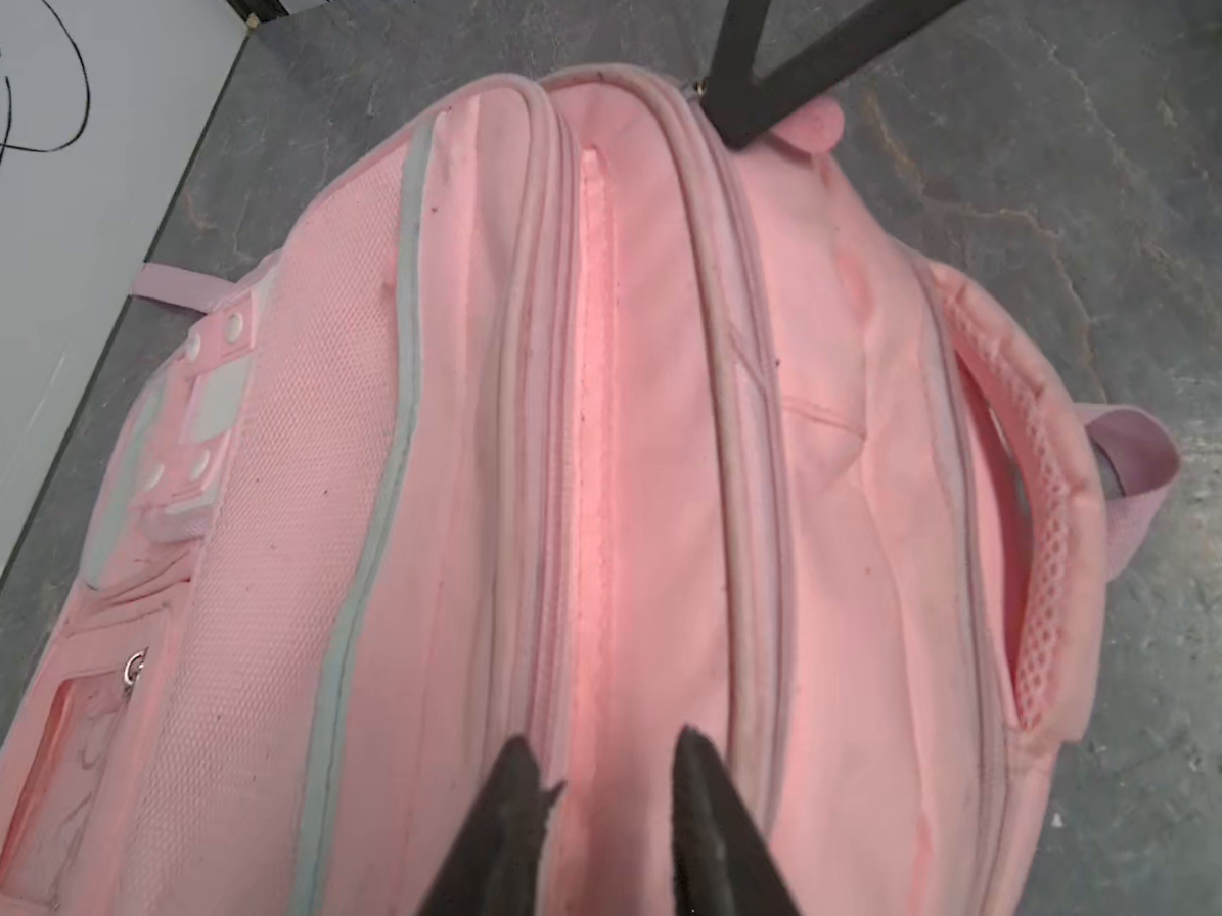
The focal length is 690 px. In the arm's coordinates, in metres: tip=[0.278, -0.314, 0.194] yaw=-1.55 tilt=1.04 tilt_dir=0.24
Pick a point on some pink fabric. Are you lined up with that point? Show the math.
Pink fabric: at (742, 423)
Spot straight below the gripper: (647, 774)
Gap right in the image ≈ 0.021 m
Gap up in the image ≈ 0.056 m
Image right, in the arm's axes = (cos(yaw), sin(yaw)) = (cos(-1.55), sin(-1.55)) = (0.021, -1.000)
Image up, in the arm's axes = (-sin(yaw), cos(yaw)) = (1.000, 0.021)
Move = gap right × image right + gap up × image up = 0.021 × (0.021, -1.000) + 0.056 × (1.000, 0.021) = (0.056, -0.020) m
Goal = tip + move = (0.278, -0.314) + (0.056, -0.020) = (0.334, -0.334) m
Distance to move = √(0.056² + (-0.020)²) = 0.059 m
Lined up (within 0.02 m)? 0.059 ≥ 0.02, so no
